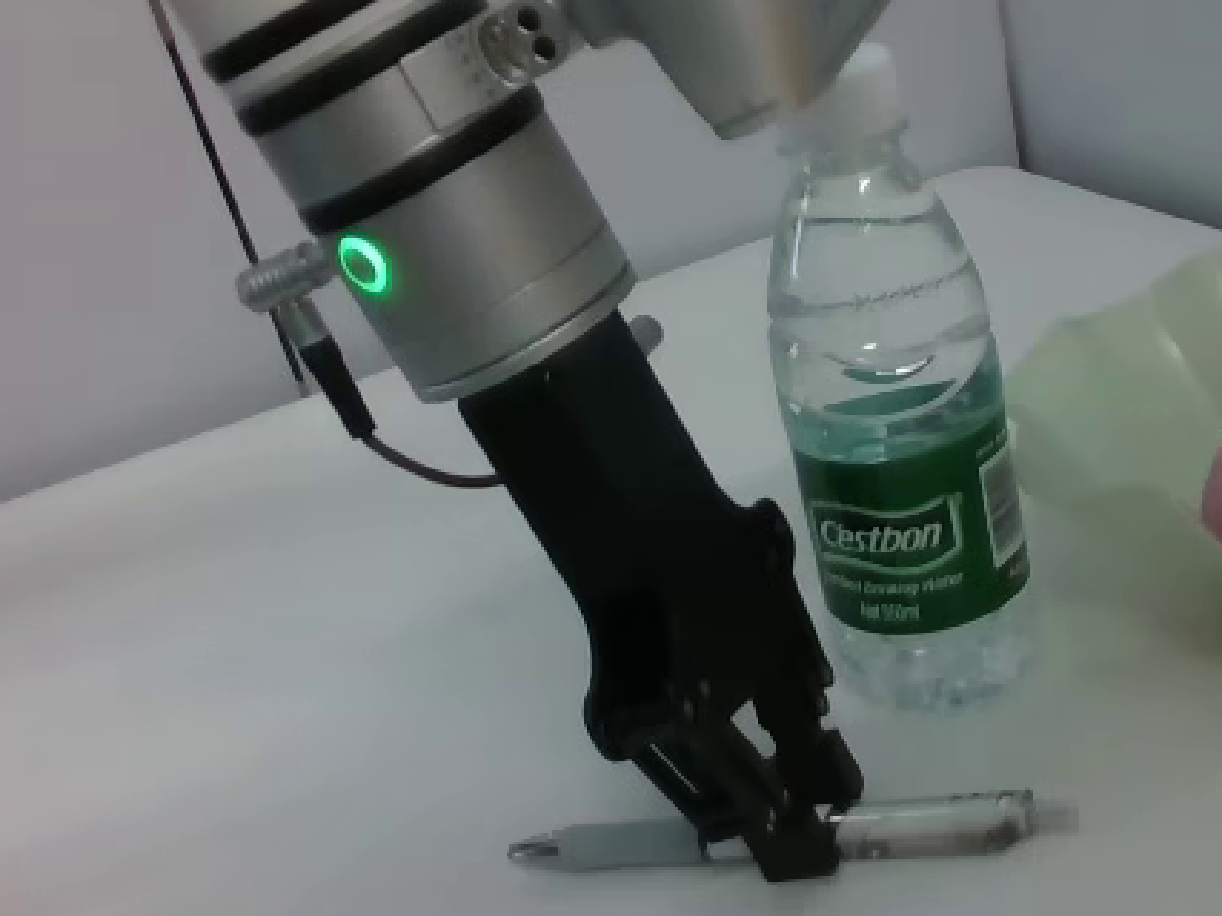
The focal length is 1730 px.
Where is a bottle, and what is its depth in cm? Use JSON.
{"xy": [882, 339], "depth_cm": 44.1}
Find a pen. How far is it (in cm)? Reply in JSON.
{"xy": [971, 825], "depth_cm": 43.6}
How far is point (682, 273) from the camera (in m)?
0.893
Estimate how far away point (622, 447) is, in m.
0.378
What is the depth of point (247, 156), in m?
0.809
